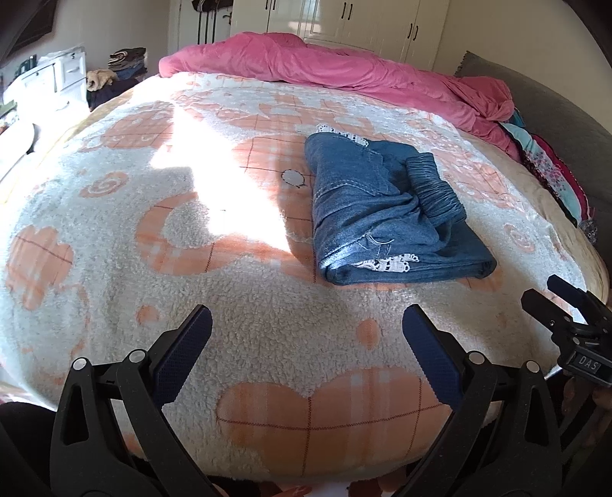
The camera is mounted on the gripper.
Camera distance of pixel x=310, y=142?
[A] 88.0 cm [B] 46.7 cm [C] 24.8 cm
[C] 24.8 cm
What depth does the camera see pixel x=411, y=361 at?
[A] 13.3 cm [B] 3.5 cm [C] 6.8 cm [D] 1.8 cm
[A] 13.3 cm
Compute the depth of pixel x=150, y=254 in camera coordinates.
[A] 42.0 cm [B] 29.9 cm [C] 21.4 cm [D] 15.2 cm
[D] 15.2 cm
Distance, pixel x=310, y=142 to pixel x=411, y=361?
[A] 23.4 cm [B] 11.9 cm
[A] 23.4 cm
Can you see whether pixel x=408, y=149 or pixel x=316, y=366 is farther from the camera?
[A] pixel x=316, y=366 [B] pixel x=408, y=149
[B] pixel x=408, y=149
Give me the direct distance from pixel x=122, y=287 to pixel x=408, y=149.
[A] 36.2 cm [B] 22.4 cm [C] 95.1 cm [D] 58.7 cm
[A] 36.2 cm
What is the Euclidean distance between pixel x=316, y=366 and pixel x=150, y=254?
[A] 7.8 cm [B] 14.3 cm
[B] 14.3 cm
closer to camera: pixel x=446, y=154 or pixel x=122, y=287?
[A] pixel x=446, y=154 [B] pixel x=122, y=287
[B] pixel x=122, y=287
